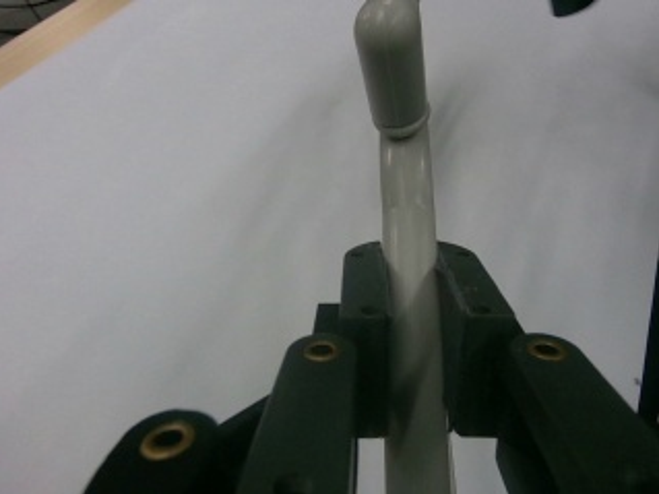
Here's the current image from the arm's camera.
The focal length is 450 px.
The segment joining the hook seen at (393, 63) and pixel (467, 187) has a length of 212 mm.
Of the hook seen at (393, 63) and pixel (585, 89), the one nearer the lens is the hook seen at (393, 63).
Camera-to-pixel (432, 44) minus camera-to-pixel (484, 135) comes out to 66 mm.
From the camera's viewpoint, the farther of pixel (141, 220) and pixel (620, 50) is pixel (620, 50).
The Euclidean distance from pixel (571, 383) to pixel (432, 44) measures 382 mm.
